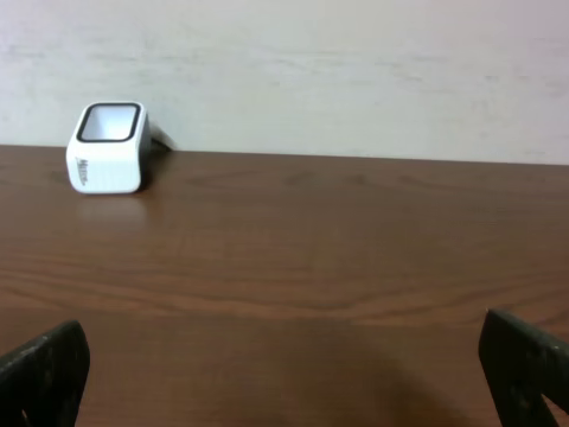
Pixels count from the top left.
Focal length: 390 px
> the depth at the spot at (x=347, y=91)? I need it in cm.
54.3 centimeters.
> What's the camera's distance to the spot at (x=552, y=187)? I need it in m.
0.530 meters.
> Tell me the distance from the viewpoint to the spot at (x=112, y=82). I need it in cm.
54.9 centimeters.
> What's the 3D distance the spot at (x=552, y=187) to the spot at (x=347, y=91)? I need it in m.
0.310 meters.
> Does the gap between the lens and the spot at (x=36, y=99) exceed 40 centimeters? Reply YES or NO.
YES.
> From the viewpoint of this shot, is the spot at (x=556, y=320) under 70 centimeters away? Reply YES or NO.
YES.
